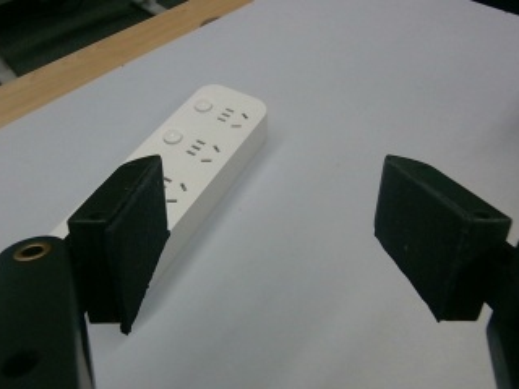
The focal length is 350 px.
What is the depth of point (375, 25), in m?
0.426
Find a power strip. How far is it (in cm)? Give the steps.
Position in the image: (208, 140)
Edges: (142, 144), (217, 202)
Span in pixels = sqrt((217 - 142)**2 + (202 - 144)**2) = 95 px
True span ~ 7.4 cm
Distance = focal length * true span / span in pixels = 350 * 7.4 / 95 = 27.3 cm
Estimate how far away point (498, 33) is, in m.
0.411
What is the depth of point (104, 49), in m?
0.438
